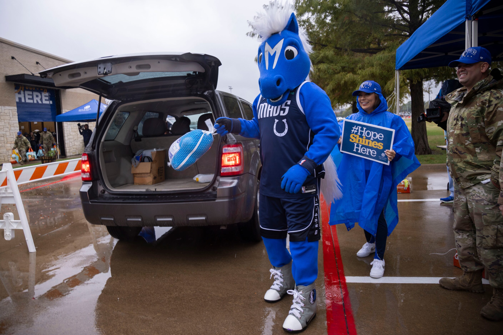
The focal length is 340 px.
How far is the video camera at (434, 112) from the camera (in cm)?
301.2
